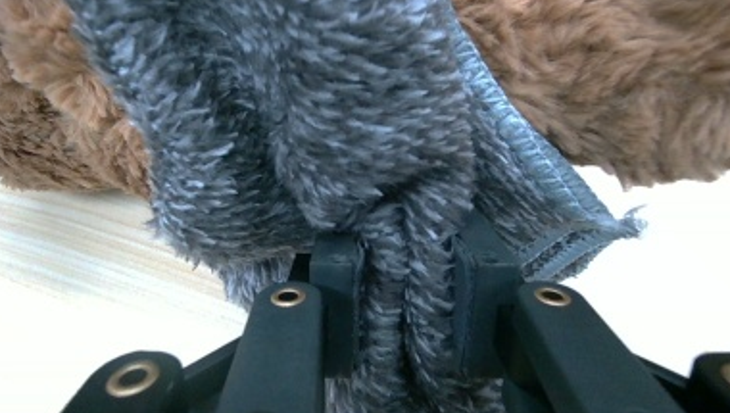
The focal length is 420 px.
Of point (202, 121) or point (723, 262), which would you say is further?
point (723, 262)

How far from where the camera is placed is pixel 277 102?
2.95 inches

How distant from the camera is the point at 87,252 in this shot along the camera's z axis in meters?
0.207

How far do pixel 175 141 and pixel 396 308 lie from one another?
0.177 feet

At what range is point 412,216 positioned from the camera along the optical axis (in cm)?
8.4

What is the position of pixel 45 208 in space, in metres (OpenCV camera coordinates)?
(-0.173, 0.001, 0.221)

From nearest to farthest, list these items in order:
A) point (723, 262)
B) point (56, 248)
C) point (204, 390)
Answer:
point (204, 390) < point (723, 262) < point (56, 248)

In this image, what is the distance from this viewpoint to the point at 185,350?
18.3 cm

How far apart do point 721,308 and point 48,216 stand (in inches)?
12.63

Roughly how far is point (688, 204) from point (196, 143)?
0.703ft

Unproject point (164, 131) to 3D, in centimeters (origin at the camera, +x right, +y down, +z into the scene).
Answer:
(-3.7, -1.4, 7.6)

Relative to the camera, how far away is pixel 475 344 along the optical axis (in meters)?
0.077

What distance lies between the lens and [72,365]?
0.184 meters

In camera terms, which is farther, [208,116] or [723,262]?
[723,262]

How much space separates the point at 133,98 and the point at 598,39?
0.111 m

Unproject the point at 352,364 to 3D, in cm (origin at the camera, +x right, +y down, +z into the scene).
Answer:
(-0.2, 2.9, 7.7)

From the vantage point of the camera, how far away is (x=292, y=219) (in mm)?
92

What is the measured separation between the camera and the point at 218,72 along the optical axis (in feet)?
0.248

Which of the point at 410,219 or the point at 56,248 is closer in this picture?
the point at 410,219

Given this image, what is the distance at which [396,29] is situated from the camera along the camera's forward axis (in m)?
0.066

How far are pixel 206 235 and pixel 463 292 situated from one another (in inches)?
2.09

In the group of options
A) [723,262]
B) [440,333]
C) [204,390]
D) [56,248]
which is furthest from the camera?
[56,248]

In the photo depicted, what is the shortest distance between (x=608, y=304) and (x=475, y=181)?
12.8 centimetres
